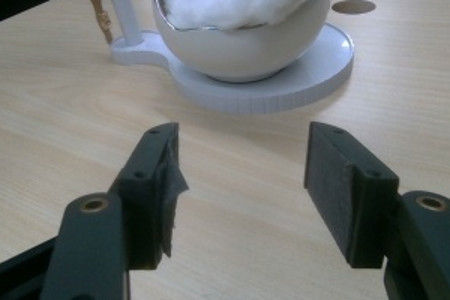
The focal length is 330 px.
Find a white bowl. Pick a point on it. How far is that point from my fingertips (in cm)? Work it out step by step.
Where the fingertips would meet: at (239, 144), depth ≈ 11.2 cm
White bowl: at (249, 44), depth ≈ 21.2 cm
Ahead = object depth - fingertip depth = 21.2 - 11.2 = 10.0 cm
Right of the fingertips ≈ 1.4 cm
Down from the fingertips ≈ -6.0 cm
Distance = √(ahead² + right² + down²) = √(10.0² + 1.4² + (-6.0)²) = 11.7 cm
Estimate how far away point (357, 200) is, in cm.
7.3
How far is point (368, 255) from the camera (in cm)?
7.6
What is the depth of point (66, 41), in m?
0.436
